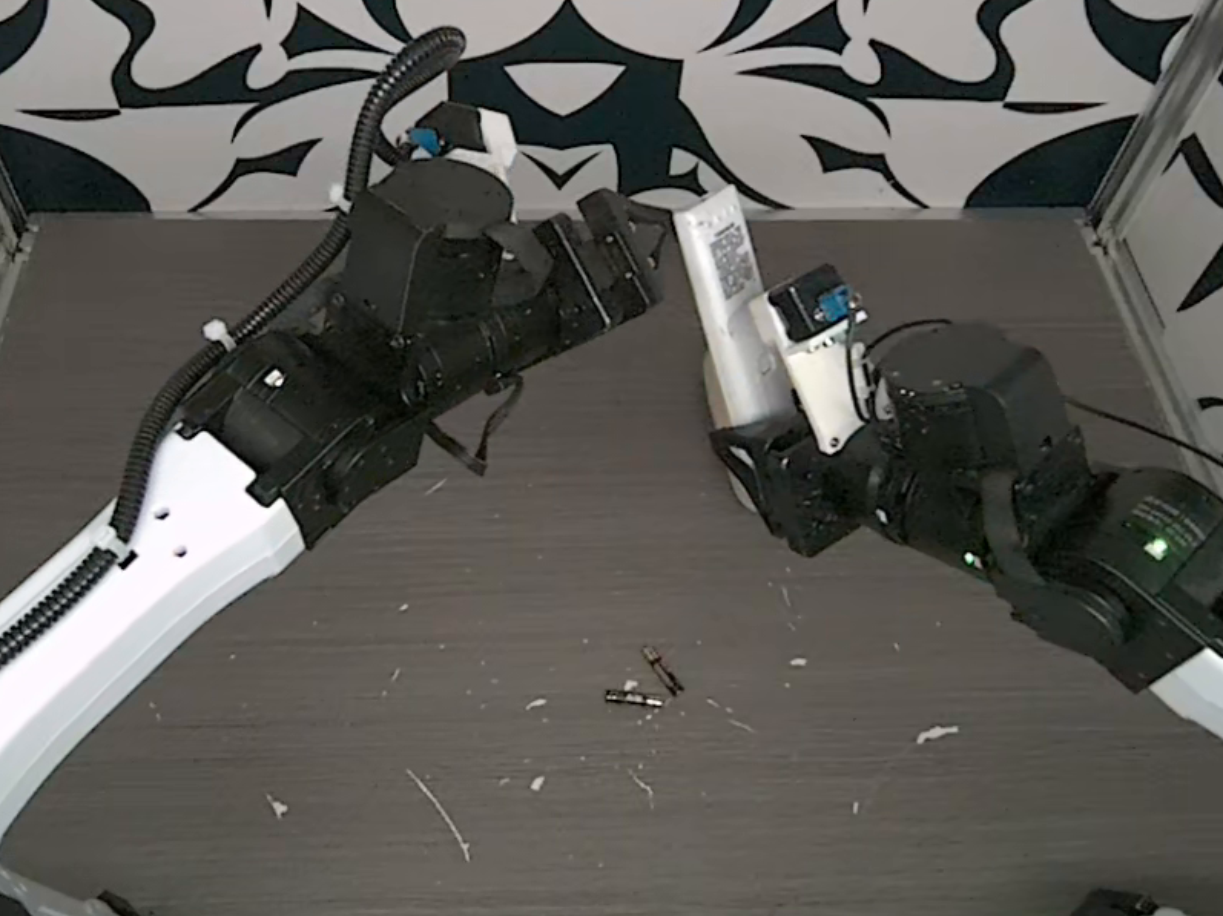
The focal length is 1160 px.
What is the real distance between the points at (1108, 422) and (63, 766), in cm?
51.6
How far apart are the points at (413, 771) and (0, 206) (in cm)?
75.0
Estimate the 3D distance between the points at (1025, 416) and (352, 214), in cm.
29.8
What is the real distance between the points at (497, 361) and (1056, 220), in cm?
91.5
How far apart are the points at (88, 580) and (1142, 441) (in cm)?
50.0
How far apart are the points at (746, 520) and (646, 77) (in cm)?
44.8
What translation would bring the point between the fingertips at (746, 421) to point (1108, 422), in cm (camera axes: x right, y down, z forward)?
16.2, -0.8, -11.8
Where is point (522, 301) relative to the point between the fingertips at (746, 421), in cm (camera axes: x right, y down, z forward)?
-13.9, -7.0, -12.9
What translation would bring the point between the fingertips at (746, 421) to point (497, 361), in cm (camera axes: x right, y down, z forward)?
-15.1, -4.0, -14.3
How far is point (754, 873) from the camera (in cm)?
82.6
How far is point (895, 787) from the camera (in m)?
0.86
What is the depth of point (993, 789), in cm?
86.1
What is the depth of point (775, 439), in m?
0.62
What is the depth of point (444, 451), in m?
0.57
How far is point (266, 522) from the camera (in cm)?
46.3
